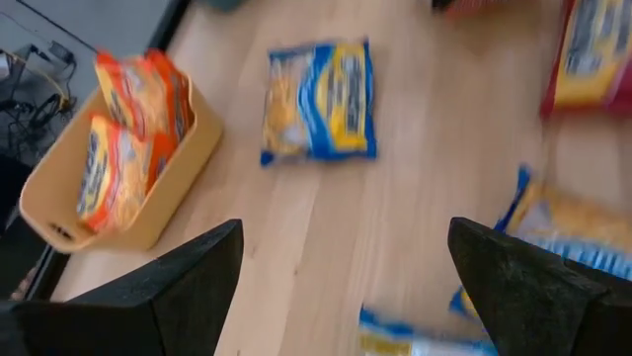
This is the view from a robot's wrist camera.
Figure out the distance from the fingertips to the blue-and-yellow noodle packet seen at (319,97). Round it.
Approximately 0.23 m

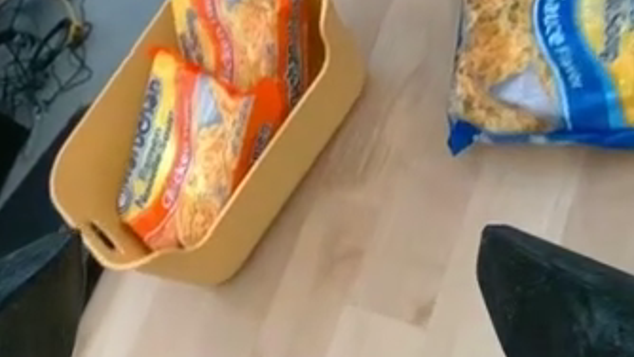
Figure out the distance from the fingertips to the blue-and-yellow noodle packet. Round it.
Approximately 0.23 m

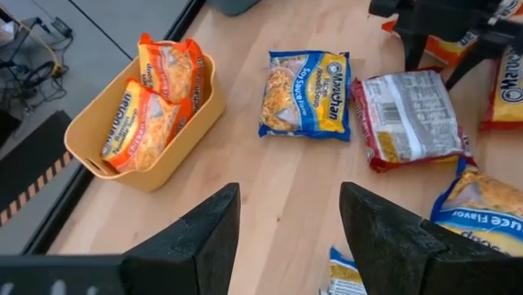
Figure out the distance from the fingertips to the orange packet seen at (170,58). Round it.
Approximately 0.34 m

